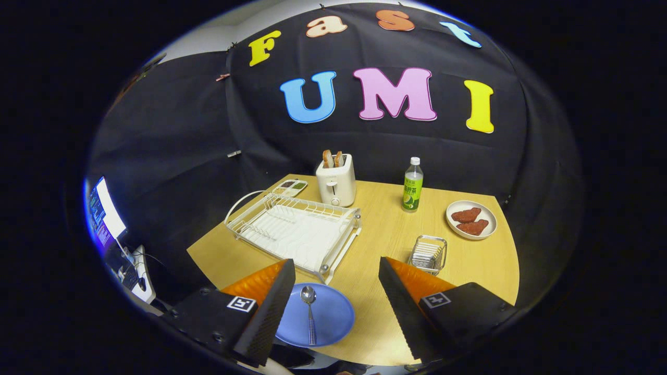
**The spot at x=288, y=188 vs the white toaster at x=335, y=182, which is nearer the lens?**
The white toaster.

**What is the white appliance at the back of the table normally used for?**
Toasting bread

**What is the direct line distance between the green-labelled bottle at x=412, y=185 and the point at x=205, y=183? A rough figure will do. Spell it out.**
One hundred twelve centimetres.

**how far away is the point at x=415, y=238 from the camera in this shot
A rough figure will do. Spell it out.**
Forty-six centimetres.

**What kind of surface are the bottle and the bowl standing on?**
A light wood-coloured table

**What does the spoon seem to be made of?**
Shiny metal

